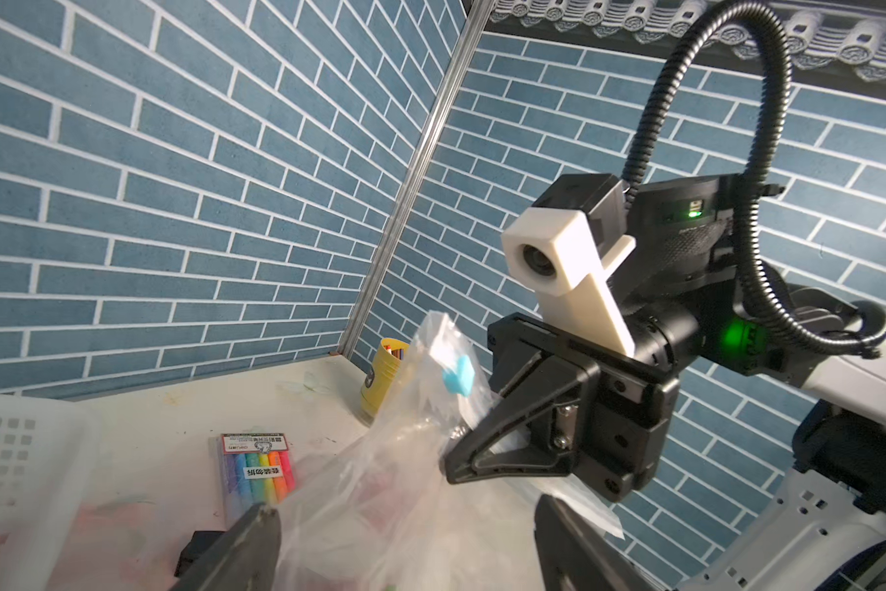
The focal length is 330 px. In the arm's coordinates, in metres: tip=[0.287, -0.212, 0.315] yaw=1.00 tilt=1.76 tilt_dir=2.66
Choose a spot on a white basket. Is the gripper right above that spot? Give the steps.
White basket: at (21, 446)
Going straight down, the gripper lands: below the image
Offset right in the image ~ -0.272 m
Offset up in the image ~ 0.177 m
Image right, in the arm's axes = (cos(yaw), sin(yaw)) = (cos(1.00), sin(1.00)) = (0.540, 0.841)
Image up, in the arm's axes = (-sin(yaw), cos(yaw)) = (-0.841, 0.540)
Move = offset right * image right + offset up * image up = -0.272 * (0.540, 0.841) + 0.177 * (-0.841, 0.540) = (-0.296, -0.133) m
Goal = tip + move = (0.287, -0.212) + (-0.296, -0.133) = (-0.009, -0.345) m
Length of the move = sqrt((-0.296)**2 + (-0.133)**2) = 0.325 m
Lined up (within 0.02 m)? 0.325 >= 0.02, so no
